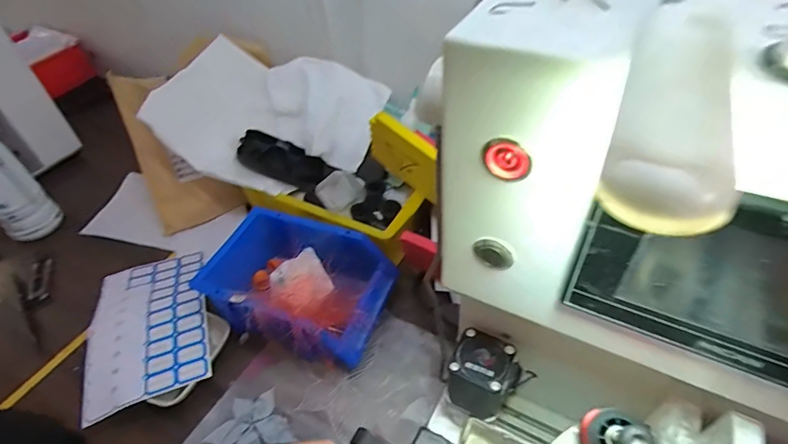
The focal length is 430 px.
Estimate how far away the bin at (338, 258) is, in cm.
46.3
